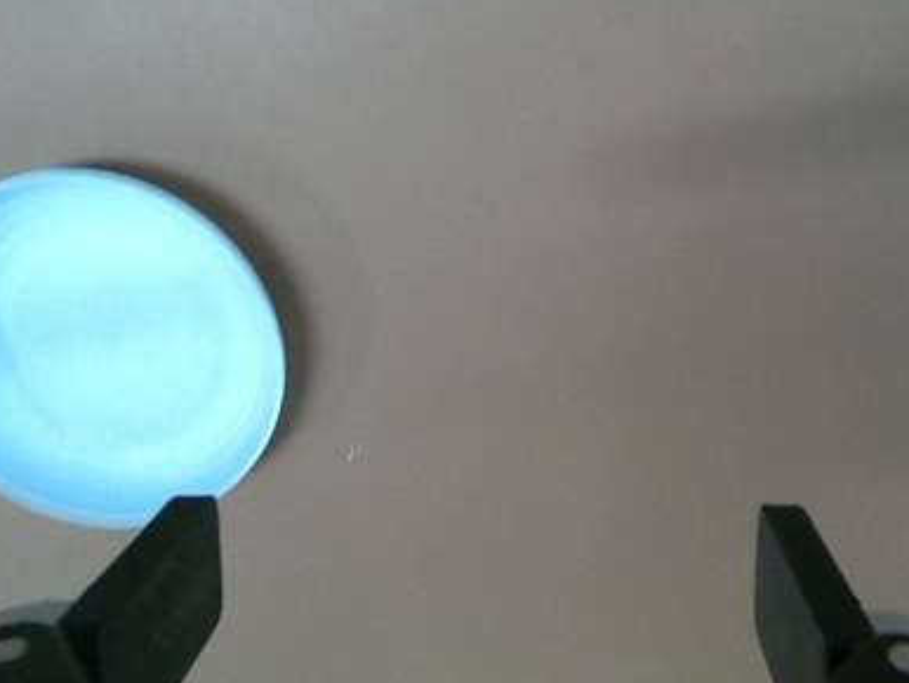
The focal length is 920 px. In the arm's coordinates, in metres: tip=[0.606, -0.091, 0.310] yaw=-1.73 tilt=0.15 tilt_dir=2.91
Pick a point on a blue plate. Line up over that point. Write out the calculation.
Blue plate: pixel (97, 363)
Spot straight below the gripper: (532, 185)
Gap right in the picture ≈ -0.238 m
Gap up in the picture ≈ -0.095 m
Picture right, in the arm's axes = (cos(yaw), sin(yaw)) = (cos(-1.73), sin(-1.73)) = (-0.159, -0.987)
Picture up, in the arm's axes = (-sin(yaw), cos(yaw)) = (0.987, -0.159)
Move = gap right · picture right + gap up · picture up = -0.238 · (-0.159, -0.987) + (-0.095) · (0.987, -0.159) = (-0.056, 0.250) m
New position = tip + move = (0.606, -0.091) + (-0.056, 0.250) = (0.550, 0.159) m
Length of the move = √((-0.056)² + 0.250²) = 0.256 m
Lined up before moving (within 0.02 m)? 0.256 ≥ 0.02, so no
